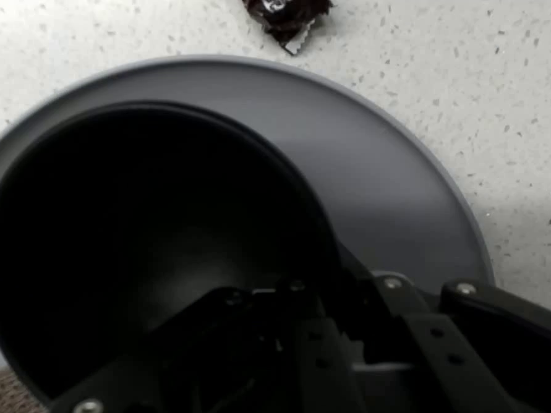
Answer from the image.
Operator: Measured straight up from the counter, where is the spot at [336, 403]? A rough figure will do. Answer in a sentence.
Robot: Measured up from the counter, the spot at [336, 403] is at 14 cm.
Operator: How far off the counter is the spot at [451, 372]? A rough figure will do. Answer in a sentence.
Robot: Relative to the counter, the height of the spot at [451, 372] is 13 cm.
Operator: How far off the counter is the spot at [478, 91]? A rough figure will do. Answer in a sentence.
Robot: Relative to the counter, the height of the spot at [478, 91] is 0 cm.
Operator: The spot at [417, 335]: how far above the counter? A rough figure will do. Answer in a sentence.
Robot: Relative to the counter, the height of the spot at [417, 335] is 12 cm.
